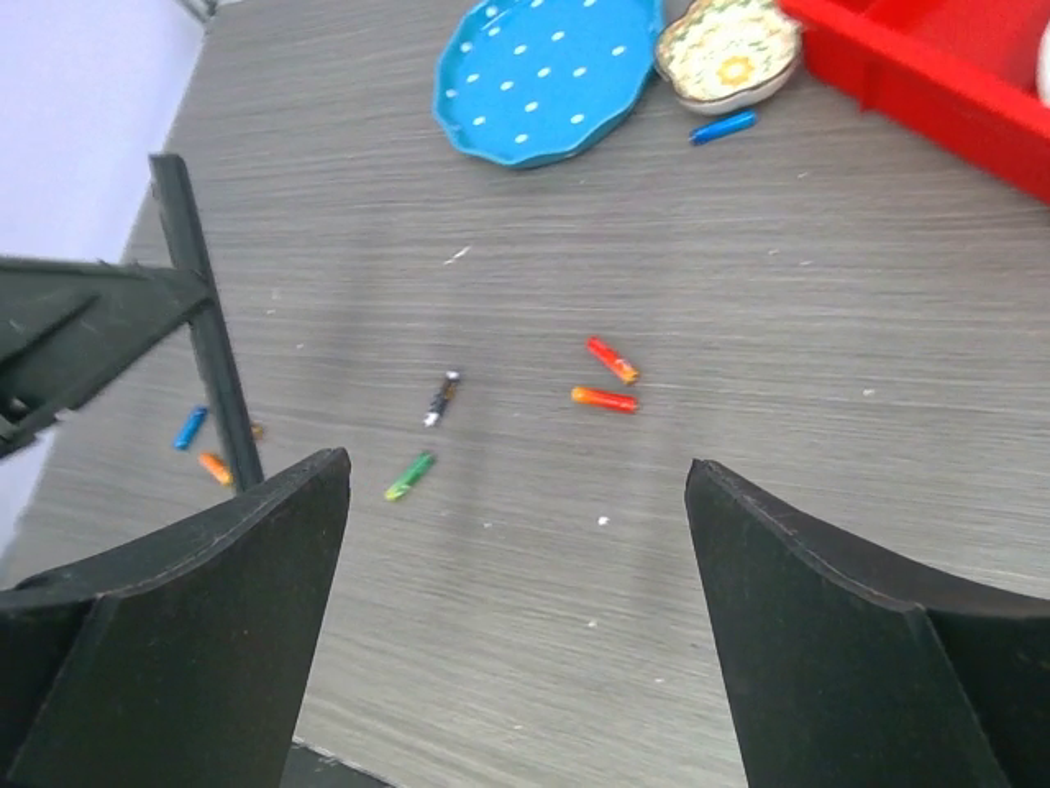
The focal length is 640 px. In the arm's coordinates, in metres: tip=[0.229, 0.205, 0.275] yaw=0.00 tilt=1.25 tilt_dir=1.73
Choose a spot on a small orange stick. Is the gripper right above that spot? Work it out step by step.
Small orange stick: at (596, 345)
Where the gripper would land: (714, 562)
Error right in the image ≈ -0.062 m
Error up in the image ≈ 0.141 m
Image right, in the arm's axes = (cos(yaw), sin(yaw)) = (cos(0.00), sin(0.00)) = (1.000, 0.000)
Image up, in the arm's axes = (-sin(yaw), cos(yaw)) = (0.000, 1.000)
Move = error right * image right + error up * image up = -0.062 * (1.000, 0.000) + 0.141 * (0.000, 1.000) = (-0.062, 0.141) m
Goal = tip + move = (0.229, 0.205) + (-0.062, 0.141) = (0.167, 0.346) m
Distance to move = sqrt((-0.062)^2 + 0.141^2) = 0.154 m
Lined up (within 0.02 m)? 0.154 >= 0.02, so no
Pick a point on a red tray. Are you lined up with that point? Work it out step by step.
Red tray: at (945, 66)
Where the gripper would land: (714, 562)
Error right in the image ≈ 0.151 m
Error up in the image ≈ 0.234 m
Image right, in the arm's axes = (cos(yaw), sin(yaw)) = (cos(0.00), sin(0.00)) = (1.000, 0.000)
Image up, in the arm's axes = (-sin(yaw), cos(yaw)) = (0.000, 1.000)
Move = error right * image right + error up * image up = 0.151 * (1.000, 0.000) + 0.234 * (0.000, 1.000) = (0.151, 0.234) m
Goal = tip + move = (0.229, 0.205) + (0.151, 0.234) = (0.380, 0.439) m
Distance to move = sqrt(0.151^2 + 0.234^2) = 0.278 m
Lined up (within 0.02 m)? 0.278 >= 0.02, so no
